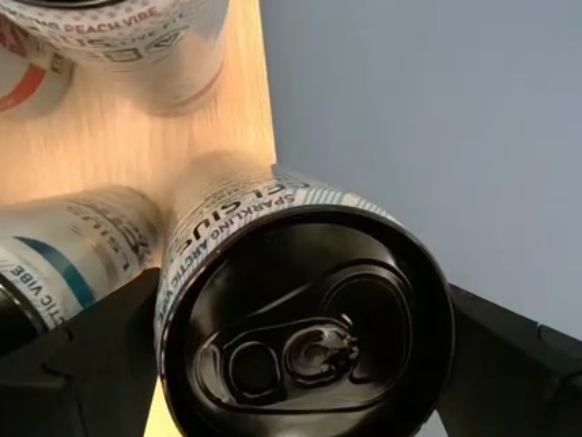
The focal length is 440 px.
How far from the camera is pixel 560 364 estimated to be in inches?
2.59

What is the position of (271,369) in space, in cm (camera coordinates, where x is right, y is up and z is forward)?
(-0.4, -2.8, 8.3)

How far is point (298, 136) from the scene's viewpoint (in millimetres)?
285

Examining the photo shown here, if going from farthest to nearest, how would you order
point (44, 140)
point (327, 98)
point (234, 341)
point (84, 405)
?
point (327, 98) > point (44, 140) > point (234, 341) > point (84, 405)

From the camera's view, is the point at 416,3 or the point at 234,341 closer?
the point at 234,341

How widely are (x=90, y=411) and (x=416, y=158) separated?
0.273 metres

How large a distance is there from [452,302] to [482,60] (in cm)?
26.8

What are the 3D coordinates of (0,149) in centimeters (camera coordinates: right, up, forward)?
(-15.3, 3.6, 21.5)

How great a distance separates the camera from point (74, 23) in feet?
0.236

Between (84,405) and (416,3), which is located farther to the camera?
(416,3)

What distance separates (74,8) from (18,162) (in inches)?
7.21

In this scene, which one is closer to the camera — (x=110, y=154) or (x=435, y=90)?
(x=110, y=154)

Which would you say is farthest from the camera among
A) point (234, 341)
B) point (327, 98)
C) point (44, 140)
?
point (327, 98)

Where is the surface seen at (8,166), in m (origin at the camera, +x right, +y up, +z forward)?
(-0.149, 0.027, 0.217)

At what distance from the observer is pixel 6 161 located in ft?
0.710

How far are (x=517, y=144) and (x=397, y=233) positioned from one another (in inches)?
10.61

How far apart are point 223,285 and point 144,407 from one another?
0.097 ft

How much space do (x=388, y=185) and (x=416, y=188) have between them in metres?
0.020

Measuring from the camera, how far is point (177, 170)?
0.768ft

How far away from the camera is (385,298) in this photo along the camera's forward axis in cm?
8.6

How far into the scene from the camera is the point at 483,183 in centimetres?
31.0

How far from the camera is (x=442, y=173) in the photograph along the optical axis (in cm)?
30.5

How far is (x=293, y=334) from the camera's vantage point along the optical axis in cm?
8.3
